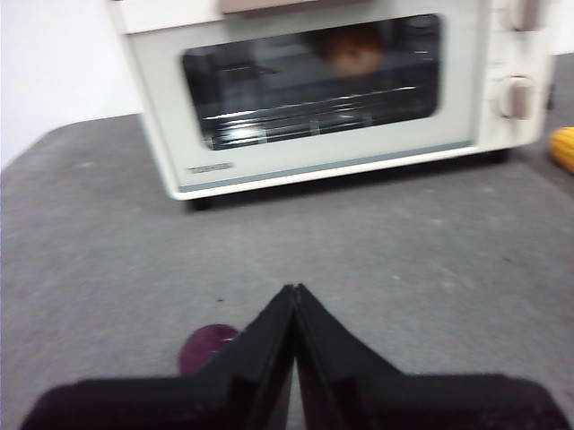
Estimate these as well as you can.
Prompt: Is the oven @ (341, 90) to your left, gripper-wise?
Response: no

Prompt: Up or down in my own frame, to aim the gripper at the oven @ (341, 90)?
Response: up

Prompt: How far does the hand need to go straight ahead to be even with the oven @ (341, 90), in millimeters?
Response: 270 mm

